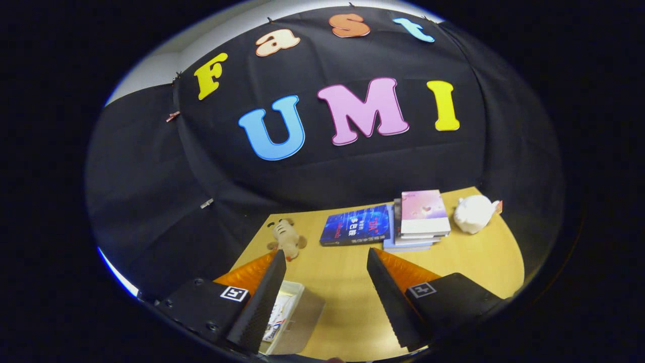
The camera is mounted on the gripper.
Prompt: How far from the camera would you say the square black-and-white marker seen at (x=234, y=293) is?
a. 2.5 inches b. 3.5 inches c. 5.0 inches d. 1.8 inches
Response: a

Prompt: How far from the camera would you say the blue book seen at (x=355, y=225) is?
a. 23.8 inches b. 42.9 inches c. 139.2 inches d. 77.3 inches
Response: a

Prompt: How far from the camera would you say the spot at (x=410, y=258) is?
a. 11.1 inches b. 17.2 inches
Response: b

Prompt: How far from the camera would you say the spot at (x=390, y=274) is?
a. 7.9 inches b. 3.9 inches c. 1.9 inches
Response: b

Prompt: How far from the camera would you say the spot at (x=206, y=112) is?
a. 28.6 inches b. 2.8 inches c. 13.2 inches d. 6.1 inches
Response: a

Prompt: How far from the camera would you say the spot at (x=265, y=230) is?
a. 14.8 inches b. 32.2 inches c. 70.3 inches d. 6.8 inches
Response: b

